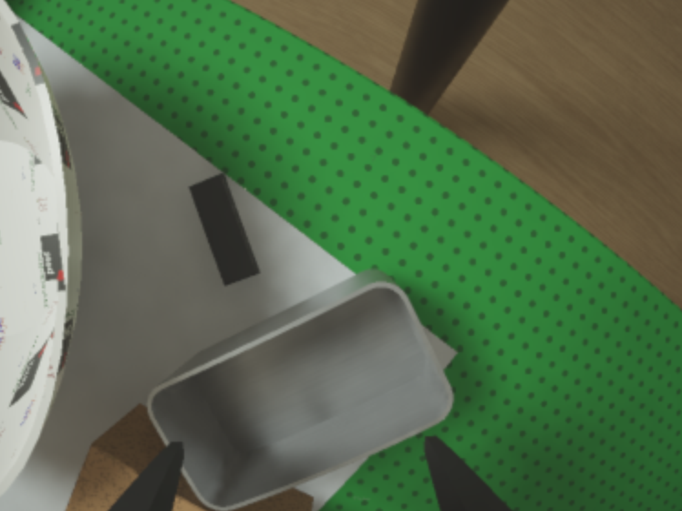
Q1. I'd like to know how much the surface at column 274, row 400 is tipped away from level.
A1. 0°

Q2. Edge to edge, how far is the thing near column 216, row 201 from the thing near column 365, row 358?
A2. 0.021 meters

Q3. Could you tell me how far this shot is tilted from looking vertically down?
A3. 3°

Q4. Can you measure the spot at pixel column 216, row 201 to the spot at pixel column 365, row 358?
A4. 0.102 meters

